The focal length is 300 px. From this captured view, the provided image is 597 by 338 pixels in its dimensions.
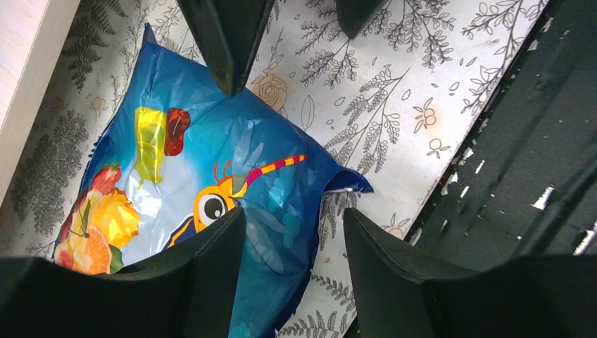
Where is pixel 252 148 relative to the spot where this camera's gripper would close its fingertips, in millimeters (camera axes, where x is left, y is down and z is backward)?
(22, -31, -4)

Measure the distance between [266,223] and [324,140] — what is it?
0.206ft

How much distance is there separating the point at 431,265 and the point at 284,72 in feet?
0.50

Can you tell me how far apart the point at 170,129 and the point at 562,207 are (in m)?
0.20

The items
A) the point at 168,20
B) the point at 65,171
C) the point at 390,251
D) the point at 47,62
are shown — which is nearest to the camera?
the point at 390,251

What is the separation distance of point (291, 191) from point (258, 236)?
2.7 centimetres

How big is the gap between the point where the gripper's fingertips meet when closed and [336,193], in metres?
0.03

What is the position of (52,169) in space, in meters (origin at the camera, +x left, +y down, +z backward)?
(0.232, -0.003, -0.281)

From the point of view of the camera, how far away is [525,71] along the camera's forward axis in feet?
0.46

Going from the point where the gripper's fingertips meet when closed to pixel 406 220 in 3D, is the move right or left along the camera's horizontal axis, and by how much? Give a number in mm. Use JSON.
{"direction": "right", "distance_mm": 58}

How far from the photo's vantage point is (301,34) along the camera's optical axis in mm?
189

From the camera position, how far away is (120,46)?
0.26m

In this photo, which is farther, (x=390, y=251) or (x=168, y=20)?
(x=168, y=20)

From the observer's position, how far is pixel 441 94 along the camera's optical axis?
0.16 meters

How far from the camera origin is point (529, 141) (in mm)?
139

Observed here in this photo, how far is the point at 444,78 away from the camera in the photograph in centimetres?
15.6

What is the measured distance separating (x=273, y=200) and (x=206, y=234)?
47mm

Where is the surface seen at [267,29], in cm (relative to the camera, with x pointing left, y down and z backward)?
(2.1, -9.5, -19.9)

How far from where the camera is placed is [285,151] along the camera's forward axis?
0.487 ft

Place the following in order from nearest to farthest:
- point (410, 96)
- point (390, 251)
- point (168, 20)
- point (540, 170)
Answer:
1. point (390, 251)
2. point (540, 170)
3. point (410, 96)
4. point (168, 20)

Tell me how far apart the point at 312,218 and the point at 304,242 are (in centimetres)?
1.3

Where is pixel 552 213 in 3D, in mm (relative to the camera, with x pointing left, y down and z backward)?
(-113, 18, -134)

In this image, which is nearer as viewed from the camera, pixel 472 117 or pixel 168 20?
pixel 472 117

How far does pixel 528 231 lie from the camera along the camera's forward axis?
0.14m

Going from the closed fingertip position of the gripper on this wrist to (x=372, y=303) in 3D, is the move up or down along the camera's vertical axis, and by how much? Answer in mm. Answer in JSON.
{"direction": "down", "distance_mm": 23}

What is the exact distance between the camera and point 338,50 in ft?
0.59

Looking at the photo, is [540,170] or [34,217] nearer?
[540,170]
